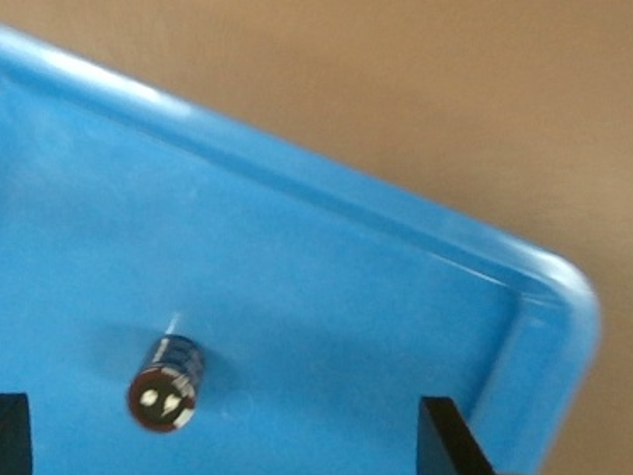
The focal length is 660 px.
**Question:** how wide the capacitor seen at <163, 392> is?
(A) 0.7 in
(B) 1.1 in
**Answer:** (B)

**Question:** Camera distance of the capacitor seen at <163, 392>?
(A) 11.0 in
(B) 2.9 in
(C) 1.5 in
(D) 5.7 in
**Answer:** (A)

